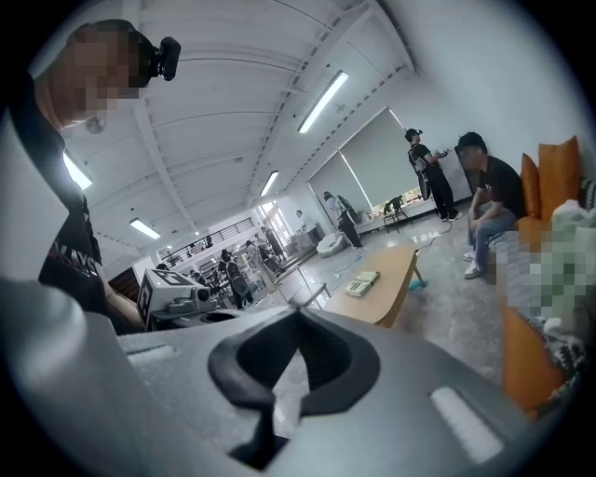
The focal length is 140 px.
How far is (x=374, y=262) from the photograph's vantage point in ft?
3.981

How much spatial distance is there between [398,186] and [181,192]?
5.146 meters

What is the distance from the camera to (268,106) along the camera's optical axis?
1749 mm

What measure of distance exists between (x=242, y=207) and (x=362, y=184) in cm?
410.3

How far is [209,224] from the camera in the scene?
4168 millimetres

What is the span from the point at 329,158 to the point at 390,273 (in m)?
4.327

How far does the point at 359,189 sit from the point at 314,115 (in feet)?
8.985

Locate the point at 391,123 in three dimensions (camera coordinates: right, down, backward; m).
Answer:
(2.161, -2.627, -2.448)

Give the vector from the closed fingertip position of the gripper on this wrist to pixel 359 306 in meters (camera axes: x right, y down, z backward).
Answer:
(0.378, 0.399, -0.673)

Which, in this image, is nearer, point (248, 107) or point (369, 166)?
point (248, 107)

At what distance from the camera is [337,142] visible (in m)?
3.616

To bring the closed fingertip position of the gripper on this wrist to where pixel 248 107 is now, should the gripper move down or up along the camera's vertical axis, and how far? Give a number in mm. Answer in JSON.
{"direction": "up", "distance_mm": 1933}

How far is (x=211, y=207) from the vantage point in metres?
3.823

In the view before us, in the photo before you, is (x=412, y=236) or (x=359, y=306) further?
(x=412, y=236)

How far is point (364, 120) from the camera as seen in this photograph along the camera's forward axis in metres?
2.795

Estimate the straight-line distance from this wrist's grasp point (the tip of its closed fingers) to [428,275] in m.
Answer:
1.772

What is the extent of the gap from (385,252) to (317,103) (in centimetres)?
228.2

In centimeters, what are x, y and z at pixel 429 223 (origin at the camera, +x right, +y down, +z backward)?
(259.4, -22.6, -221.8)

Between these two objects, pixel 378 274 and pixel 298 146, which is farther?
pixel 298 146

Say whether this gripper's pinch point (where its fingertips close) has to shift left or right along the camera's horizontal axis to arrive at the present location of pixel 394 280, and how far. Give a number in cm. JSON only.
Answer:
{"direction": "right", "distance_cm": 63.2}

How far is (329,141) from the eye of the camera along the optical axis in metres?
3.770

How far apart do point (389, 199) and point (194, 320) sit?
14.336 ft

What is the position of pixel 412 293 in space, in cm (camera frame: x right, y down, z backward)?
(109.3, 58.2, -109.8)

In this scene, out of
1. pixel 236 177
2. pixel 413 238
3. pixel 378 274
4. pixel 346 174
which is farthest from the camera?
pixel 346 174

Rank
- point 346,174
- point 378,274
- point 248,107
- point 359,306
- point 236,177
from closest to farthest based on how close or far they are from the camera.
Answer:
point 359,306
point 378,274
point 248,107
point 236,177
point 346,174

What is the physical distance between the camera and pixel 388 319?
62.3 centimetres

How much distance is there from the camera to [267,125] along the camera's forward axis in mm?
2146
